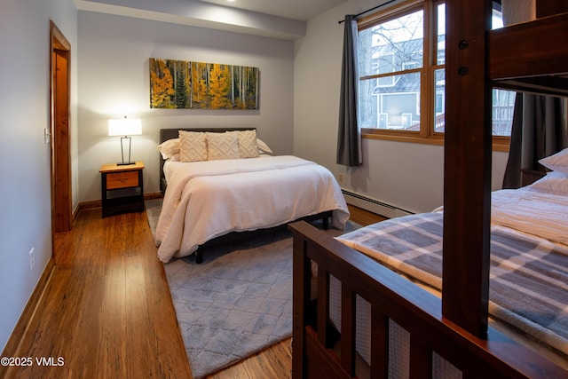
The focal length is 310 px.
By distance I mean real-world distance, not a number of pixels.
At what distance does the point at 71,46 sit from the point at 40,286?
106 inches

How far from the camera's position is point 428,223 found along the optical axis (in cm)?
132

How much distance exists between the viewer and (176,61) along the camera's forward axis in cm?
438

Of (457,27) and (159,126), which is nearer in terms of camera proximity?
(457,27)

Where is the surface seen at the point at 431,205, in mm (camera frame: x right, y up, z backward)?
(1566, -169, -3324)

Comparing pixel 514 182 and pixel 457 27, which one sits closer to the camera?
pixel 457 27

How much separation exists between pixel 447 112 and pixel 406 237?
0.73 meters

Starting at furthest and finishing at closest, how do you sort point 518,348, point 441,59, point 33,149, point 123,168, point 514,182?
point 123,168
point 441,59
point 514,182
point 33,149
point 518,348

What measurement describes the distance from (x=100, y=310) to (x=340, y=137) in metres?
3.32

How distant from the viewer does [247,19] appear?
445 cm

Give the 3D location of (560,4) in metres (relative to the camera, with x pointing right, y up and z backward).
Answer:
(0.46, 0.31, -0.52)

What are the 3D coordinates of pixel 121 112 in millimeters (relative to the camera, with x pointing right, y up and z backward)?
(-2179, 1033, -4195)

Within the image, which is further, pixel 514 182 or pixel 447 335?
pixel 514 182

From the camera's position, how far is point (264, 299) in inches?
81.2

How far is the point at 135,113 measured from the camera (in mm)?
4285

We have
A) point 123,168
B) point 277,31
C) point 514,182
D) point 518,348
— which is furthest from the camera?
point 277,31

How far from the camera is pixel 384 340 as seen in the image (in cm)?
74

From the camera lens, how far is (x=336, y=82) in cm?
442

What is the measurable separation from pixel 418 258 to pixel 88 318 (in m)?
1.91

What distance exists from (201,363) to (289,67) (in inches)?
190

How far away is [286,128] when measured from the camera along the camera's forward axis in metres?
5.47

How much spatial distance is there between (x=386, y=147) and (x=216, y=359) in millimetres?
3058

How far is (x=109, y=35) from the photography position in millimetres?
4004
